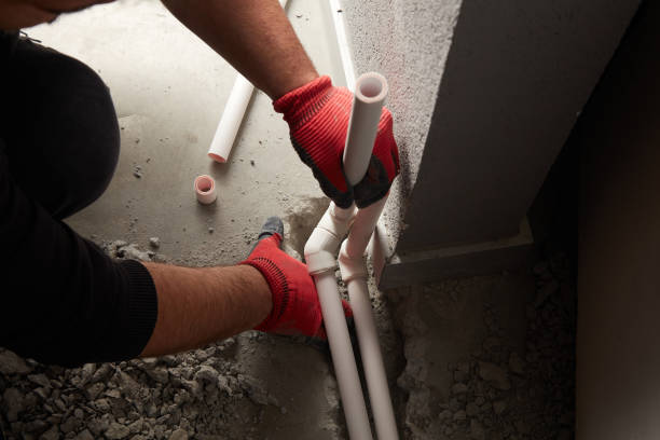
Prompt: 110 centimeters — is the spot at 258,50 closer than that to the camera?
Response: yes

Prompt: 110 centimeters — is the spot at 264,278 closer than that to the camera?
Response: yes

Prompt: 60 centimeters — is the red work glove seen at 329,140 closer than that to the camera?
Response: no

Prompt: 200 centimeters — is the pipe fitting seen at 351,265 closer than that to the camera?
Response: yes

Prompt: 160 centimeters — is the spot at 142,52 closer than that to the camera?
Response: yes

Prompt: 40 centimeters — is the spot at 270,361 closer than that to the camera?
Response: no

